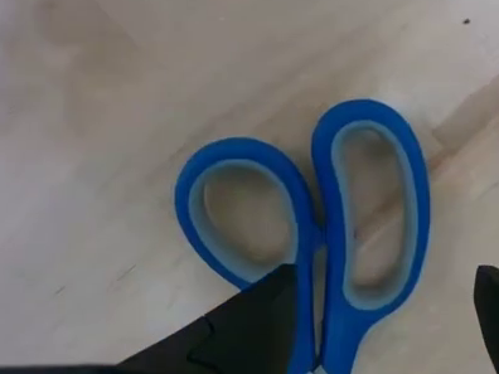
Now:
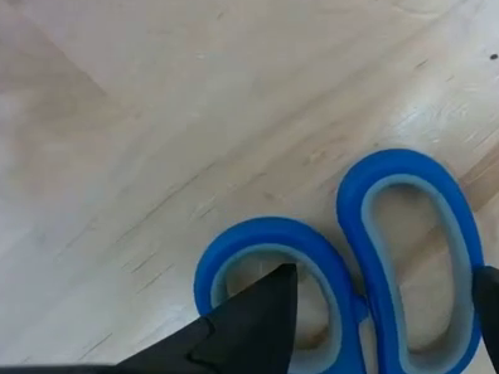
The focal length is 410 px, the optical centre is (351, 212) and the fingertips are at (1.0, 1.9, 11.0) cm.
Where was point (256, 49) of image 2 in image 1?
[266, 12]
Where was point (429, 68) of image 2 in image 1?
[410, 31]
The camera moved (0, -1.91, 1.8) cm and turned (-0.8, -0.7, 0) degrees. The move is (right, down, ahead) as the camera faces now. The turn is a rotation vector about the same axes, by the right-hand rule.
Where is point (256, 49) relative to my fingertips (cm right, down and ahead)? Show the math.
Same point in image 1: (266, 12)
Lens distortion: small
With the camera's turn undone = (266, 12) rotated by (0.8, 0.7, 0) degrees = (271, 5)
Shift in y = 5 - 49 = -44 px
Pixels from centre = 5 - 212 = -207 px
Depth = (focal length × move down - pixels from centre × move ahead) / shift = (410 × (-1.91) - (-207) × 1.8) / (-44) = (-783.1 - (-372.6)) / (-44) = -410.5 / (-44) = 9.3 cm
Right of the camera = (x - centre x) × depth / focal length = (256 - 351) × 9.3 / 410 = -2.2 cm
Down from the camera = (y - centre y) × depth / focal length = (49 - 212) × 9.3 / 410 = -3.7 cm
Offset = (right, down, depth) - fingertips = (-2.2, -3.7, 9.3) - (1.0, 1.9, 11.0) = (-3.2, -5.6, -1.7) cm
Would closing now pinch that exact spot? no
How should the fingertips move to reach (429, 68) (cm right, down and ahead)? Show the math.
Same point in image 1: (410, 31)
Lens distortion: small
With the camera's turn undone = (410, 31) rotated by (0.8, 0.7, 0) degrees = (416, 24)
Shift in y = 24 - 68 = -44 px
Pixels from centre = 24 - 212 = -188 px
Depth = (focal length × move down - pixels from centre × move ahead) / shift = (410 × (-1.91) - (-188) × 1.8) / (-44) = (-783.1 - (-338.4)) / (-44) = -444.7 / (-44) = 10.1 cm
Right of the camera = (x - centre x) × depth / focal length = (429 - 351) × 10.1 / 410 = 1.9 cm
Down from the camera = (y - centre y) × depth / focal length = (68 - 212) × 10.1 / 410 = -3.5 cm
Offset = (right, down, depth) - fingertips = (1.9, -3.5, 10.1) - (1.0, 1.9, 11.0) = (0.9, -5.4, -0.9) cm
Would closing now pinch that exact spot? no
